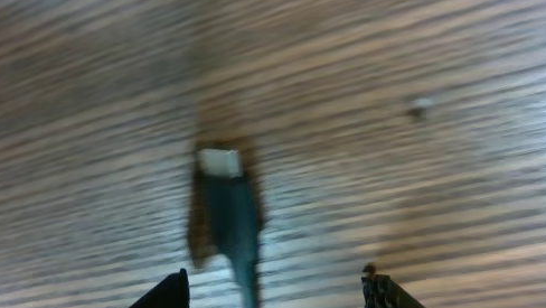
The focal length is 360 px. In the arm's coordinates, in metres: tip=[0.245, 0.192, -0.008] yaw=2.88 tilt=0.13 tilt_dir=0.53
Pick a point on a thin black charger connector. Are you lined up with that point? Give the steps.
Thin black charger connector: at (229, 203)
Spot straight below the gripper: (281, 272)
Offset right in the image ≈ -0.012 m
Offset up in the image ≈ 0.026 m
Image right, in the arm's axes = (cos(yaw), sin(yaw)) = (cos(2.88), sin(2.88)) = (-0.966, 0.259)
Image up, in the arm's axes = (-sin(yaw), cos(yaw)) = (-0.259, -0.966)
Move = offset right · image right + offset up · image up = -0.012 · (-0.966, 0.259) + 0.026 · (-0.259, -0.966) = (0.005, -0.028) m
New position = tip + move = (0.245, 0.192) + (0.005, -0.028) = (0.250, 0.164) m
Distance to move = √(0.005² + (-0.028)²) = 0.028 m
Lined up (within 0.02 m)? 0.028 ≥ 0.02, so no
